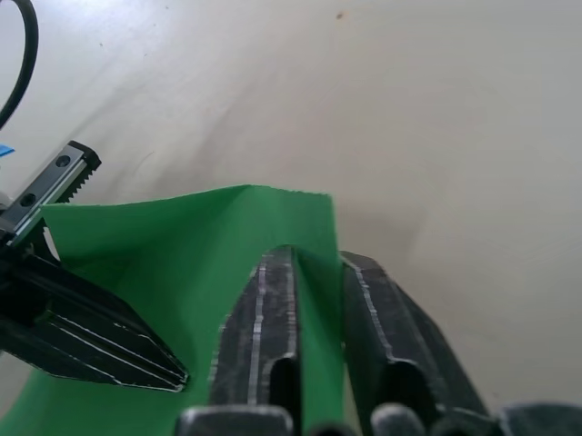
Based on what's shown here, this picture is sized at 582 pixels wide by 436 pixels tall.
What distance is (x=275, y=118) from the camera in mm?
184

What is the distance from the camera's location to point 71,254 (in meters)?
0.14

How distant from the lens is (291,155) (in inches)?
6.52

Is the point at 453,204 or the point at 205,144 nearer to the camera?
the point at 453,204

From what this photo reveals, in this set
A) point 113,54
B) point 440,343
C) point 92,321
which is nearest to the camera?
point 440,343

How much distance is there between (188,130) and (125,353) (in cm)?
13.2

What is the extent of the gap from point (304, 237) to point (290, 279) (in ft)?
0.10

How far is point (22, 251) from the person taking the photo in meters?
0.12

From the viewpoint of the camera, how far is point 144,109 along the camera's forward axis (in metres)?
0.24

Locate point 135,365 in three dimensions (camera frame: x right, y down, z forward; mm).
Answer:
(-52, 50, 117)

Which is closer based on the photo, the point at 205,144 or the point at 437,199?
the point at 437,199

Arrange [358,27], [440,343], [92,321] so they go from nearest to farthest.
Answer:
[440,343] → [92,321] → [358,27]

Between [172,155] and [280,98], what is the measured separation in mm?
70

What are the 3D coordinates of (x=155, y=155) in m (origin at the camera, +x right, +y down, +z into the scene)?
(-0.081, -0.035, 0.210)

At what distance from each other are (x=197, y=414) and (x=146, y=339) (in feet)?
0.26

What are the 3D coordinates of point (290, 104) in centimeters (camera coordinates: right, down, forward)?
(-0.1, -5.7, 18.4)

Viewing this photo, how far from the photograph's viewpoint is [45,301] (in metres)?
0.12

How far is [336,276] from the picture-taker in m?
0.09

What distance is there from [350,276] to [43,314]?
0.11m

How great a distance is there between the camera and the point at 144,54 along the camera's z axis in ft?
0.89

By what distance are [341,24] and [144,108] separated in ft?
0.45

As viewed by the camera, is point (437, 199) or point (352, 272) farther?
point (437, 199)

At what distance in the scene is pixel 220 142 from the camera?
193 mm
